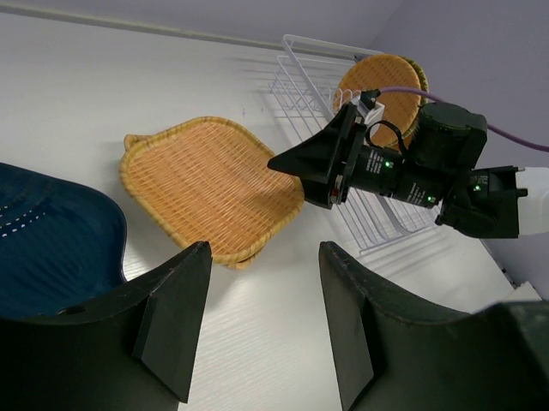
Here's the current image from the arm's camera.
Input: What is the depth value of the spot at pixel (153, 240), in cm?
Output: It's 40.3 centimetres away.
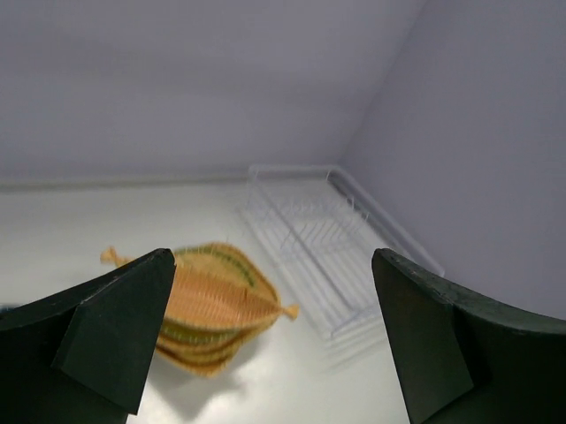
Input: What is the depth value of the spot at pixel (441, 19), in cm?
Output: It's 84.5 centimetres away.
